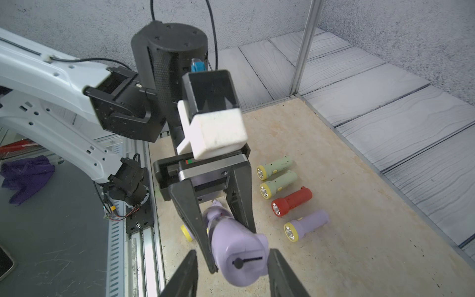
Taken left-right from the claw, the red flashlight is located 13 centimeters right.
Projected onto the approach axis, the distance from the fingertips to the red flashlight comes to 30 centimeters.
